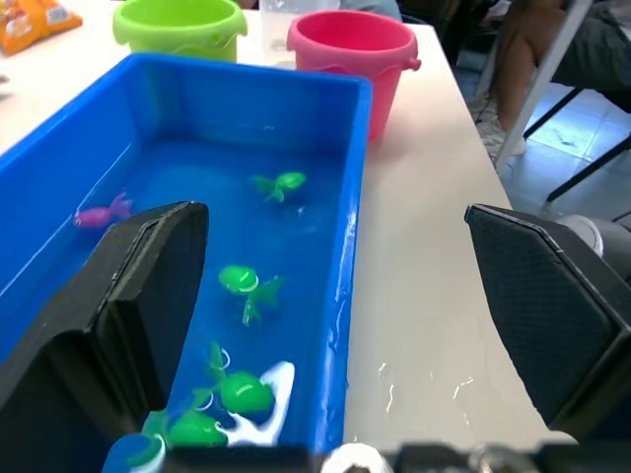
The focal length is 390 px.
- viewer distance to the spot at <270, 316>: 8.6 inches
- the spot at <403, 405> camera range: 8.1 inches
- nearest pick (the spot at <493, 257>, the spot at <251, 427>): the spot at <493, 257>
- deeper of the spot at <603, 275> and the spot at <128, 101>: the spot at <128, 101>
- depth reading for the spot at <384, 107>: 14.1 inches
